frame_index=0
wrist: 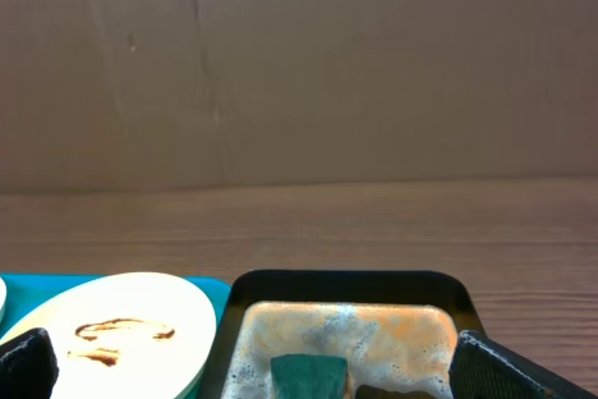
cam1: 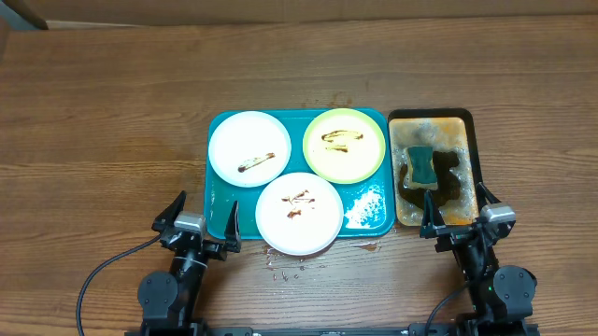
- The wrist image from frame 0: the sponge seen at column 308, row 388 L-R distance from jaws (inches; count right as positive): 1.4
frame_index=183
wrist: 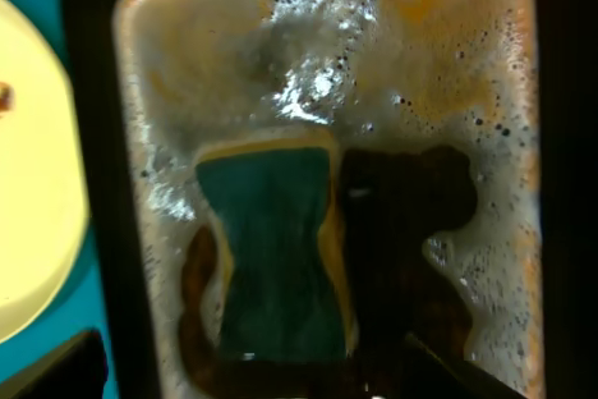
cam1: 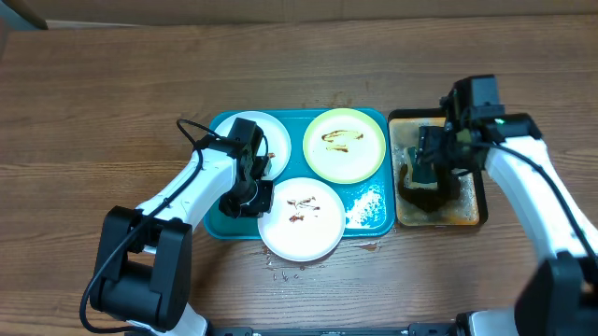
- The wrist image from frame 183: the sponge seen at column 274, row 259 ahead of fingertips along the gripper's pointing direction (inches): 2.7
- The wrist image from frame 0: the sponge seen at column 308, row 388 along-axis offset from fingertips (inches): 4.7
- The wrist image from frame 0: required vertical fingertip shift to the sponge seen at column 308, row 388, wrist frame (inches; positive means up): -5.9
